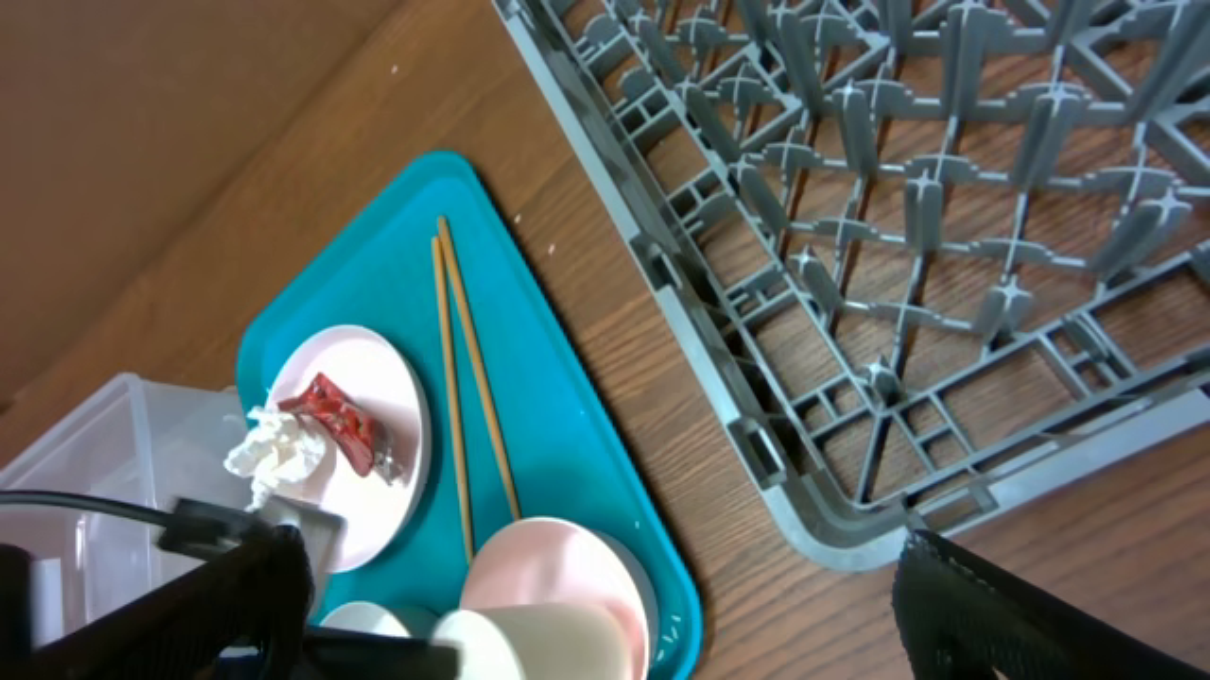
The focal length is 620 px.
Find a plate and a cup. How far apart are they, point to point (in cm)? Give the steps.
Plate: at (543, 563), depth ≈ 35.5 cm
Cup: at (553, 641), depth ≈ 28.8 cm
Offset across the image ≈ 1.6 cm
Depth offset = 35.5 - 28.8 = 6.7 cm
Straight-line distance = √(offset across the image² + depth offset²) = √(1.6² + 6.7²) = 6.9 cm
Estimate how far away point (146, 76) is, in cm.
50.7
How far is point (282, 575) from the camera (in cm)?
8.8
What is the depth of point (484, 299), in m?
0.444
